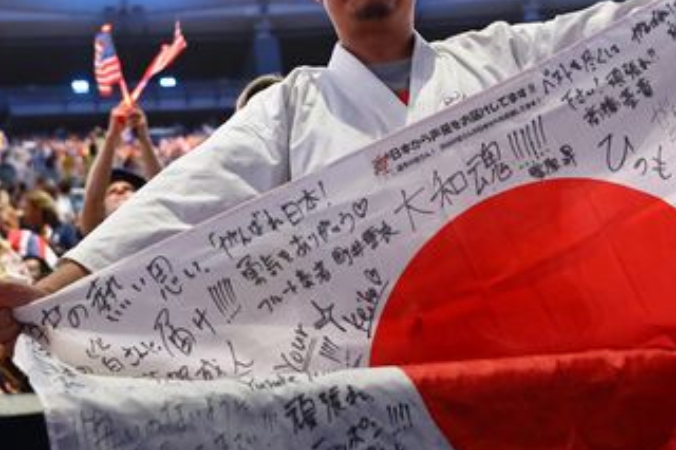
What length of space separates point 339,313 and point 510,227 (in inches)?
12.7

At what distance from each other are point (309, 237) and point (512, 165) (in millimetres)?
371

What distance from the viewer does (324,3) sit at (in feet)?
8.06

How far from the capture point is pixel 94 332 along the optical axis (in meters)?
1.71

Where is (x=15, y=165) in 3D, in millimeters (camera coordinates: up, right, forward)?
(807, -4437, 15781)

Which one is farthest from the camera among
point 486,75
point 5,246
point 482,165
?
point 5,246

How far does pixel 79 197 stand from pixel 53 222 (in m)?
1.65

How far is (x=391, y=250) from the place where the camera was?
178 cm

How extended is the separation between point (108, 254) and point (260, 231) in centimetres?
26

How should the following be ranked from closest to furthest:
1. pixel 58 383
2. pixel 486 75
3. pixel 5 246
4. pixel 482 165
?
pixel 58 383, pixel 482 165, pixel 486 75, pixel 5 246

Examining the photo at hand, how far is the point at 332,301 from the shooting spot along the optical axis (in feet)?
5.73

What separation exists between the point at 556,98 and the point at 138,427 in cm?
91

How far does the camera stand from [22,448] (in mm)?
1502

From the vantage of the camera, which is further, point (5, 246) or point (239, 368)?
point (5, 246)

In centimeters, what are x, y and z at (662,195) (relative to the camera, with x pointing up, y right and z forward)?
(5, 55, 184)

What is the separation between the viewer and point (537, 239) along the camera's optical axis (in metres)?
1.80

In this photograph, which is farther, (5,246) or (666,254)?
(5,246)

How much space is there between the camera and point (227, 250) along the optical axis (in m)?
1.77

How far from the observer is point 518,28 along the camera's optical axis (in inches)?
92.0

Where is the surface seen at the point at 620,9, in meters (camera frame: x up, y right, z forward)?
(0.46, 0.60, 2.29)

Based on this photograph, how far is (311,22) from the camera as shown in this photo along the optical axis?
24049 millimetres

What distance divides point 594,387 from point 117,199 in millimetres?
2920
